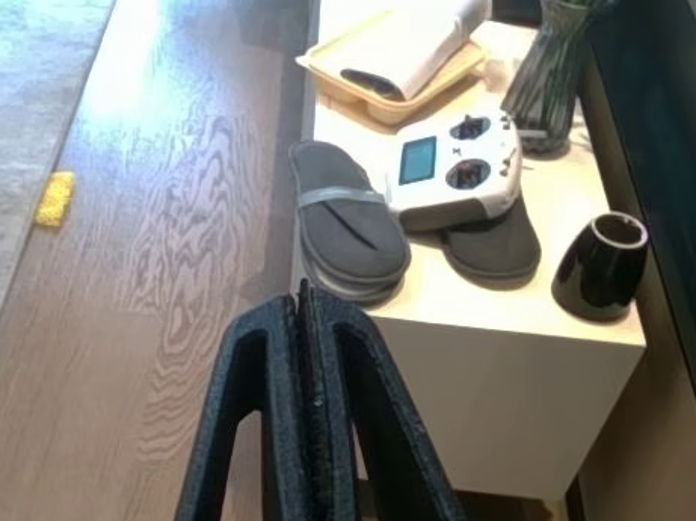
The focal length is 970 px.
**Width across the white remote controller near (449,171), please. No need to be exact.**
16 centimetres

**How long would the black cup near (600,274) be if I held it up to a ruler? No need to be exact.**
12 centimetres

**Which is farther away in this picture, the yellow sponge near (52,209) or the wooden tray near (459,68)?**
The yellow sponge

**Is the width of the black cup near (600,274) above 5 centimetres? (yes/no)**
Yes

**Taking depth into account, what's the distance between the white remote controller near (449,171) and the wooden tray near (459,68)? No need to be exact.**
29 centimetres

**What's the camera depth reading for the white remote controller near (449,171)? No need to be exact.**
116 centimetres

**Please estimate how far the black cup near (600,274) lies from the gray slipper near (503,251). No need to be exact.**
11 centimetres

